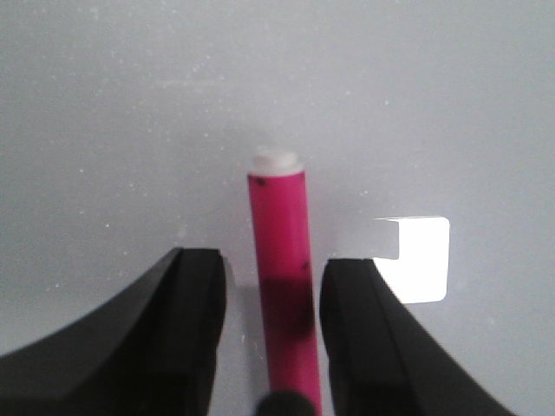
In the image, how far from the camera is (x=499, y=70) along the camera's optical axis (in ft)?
0.41

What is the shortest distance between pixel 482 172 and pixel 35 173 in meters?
0.13

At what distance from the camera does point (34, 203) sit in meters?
0.12

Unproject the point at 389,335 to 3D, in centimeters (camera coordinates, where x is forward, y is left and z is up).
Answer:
(8.3, -2.2, -2.9)

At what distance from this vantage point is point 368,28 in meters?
0.12

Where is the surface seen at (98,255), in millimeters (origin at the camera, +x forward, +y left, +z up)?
(123, 52, -19)

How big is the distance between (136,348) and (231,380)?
0.218 ft

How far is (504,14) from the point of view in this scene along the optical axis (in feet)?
0.40

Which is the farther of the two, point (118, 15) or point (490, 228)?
point (490, 228)

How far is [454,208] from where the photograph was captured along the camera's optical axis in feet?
0.43

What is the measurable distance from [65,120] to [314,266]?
0.08 meters

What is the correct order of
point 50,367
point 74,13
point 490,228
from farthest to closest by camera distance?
point 490,228 > point 74,13 > point 50,367

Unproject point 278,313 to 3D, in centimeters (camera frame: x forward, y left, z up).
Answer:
(11.3, 0.0, -3.3)

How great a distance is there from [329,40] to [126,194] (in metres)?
0.07

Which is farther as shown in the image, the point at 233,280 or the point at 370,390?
the point at 233,280

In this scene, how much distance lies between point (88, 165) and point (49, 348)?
0.201 feet

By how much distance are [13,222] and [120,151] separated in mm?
36

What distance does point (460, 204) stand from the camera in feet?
0.43

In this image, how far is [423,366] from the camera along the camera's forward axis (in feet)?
0.24

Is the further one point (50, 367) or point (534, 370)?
point (534, 370)

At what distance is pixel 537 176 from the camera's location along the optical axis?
13.2 cm

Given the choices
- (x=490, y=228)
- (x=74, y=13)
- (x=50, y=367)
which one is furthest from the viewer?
(x=490, y=228)

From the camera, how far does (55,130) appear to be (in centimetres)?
11.6
